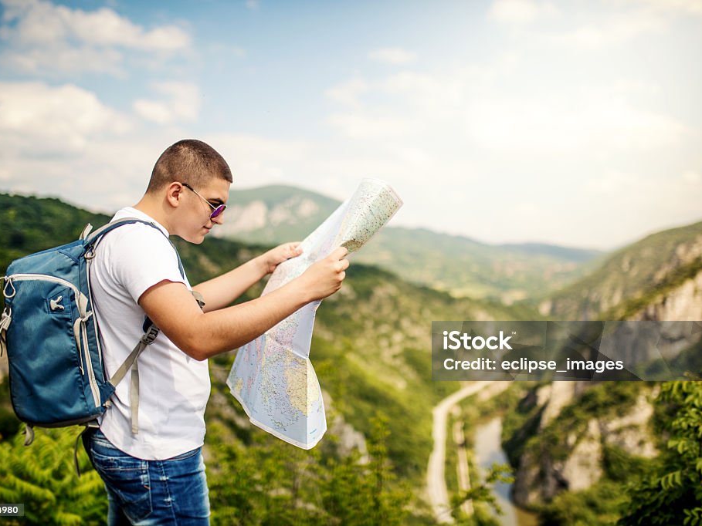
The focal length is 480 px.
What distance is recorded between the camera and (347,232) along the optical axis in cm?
206

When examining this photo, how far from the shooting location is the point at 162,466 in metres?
1.76

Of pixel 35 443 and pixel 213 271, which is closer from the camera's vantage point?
pixel 35 443

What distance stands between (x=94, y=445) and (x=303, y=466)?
14.7 ft

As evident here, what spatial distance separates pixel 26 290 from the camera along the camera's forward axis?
1700 mm

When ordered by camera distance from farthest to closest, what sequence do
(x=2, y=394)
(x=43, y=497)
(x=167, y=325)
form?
(x=2, y=394)
(x=43, y=497)
(x=167, y=325)

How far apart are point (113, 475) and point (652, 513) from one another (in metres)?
4.70

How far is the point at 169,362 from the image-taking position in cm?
179

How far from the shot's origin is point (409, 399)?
79556 millimetres

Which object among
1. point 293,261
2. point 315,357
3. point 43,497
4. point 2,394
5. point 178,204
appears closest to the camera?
point 178,204

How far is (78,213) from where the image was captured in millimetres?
45782

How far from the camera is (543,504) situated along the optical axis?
4796cm

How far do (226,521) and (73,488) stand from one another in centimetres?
156

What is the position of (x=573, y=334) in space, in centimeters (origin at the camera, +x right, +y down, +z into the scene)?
(2850, 916, 6155)

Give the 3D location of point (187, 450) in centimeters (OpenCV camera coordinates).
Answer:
(-61, 70, 180)

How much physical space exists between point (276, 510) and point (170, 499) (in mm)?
4241

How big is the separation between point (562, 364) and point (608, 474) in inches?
500

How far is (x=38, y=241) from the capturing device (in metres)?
33.5

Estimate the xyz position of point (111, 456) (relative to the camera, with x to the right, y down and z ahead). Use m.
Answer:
(-0.87, 0.71, 1.77)

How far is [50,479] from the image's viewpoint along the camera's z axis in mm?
4304

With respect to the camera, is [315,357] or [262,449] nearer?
[262,449]

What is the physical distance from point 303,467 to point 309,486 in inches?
37.3
